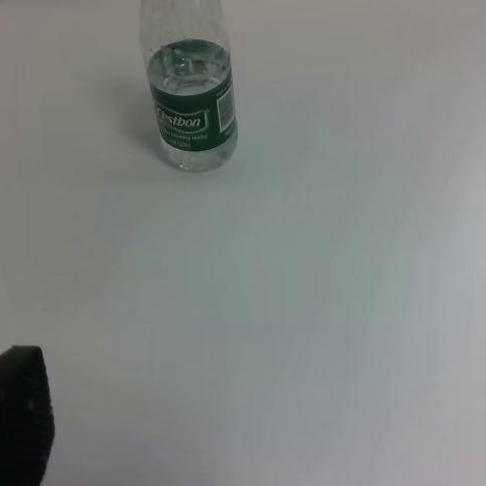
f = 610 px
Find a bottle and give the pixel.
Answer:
(189, 112)
